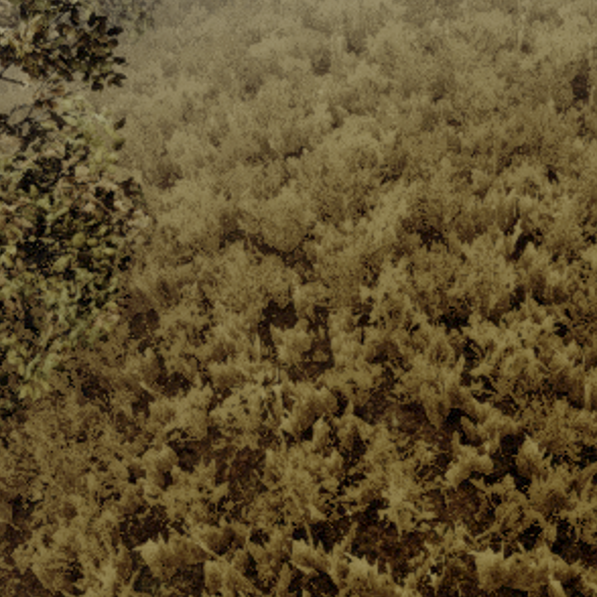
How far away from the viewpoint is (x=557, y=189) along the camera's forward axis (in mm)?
5630

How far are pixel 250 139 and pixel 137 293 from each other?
2242 millimetres

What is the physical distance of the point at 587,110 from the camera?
22.0ft

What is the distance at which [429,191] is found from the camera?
5545 mm

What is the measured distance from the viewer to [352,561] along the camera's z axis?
12.5 ft

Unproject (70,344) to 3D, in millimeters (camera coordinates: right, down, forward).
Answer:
(-1449, 292, 4074)

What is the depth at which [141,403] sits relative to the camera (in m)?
5.01

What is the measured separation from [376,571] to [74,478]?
6.88 feet

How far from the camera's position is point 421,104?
23.3ft

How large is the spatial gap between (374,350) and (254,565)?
5.61 feet

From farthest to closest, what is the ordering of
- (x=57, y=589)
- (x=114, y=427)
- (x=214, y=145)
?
1. (x=214, y=145)
2. (x=114, y=427)
3. (x=57, y=589)

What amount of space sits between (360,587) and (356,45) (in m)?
7.44

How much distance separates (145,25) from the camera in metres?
7.72

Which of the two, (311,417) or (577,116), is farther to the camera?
(577,116)

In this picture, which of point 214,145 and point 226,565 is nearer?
point 226,565

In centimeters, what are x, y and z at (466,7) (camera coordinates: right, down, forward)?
(222, -387, 874)

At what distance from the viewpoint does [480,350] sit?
4.75 metres

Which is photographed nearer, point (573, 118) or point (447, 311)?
point (447, 311)

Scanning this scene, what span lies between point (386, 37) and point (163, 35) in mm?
3475

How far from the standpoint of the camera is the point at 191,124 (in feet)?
25.2

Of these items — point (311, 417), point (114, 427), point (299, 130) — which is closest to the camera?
point (311, 417)

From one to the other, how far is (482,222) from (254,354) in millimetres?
2260

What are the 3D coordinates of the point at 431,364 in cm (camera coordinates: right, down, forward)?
(93, 47, 460)
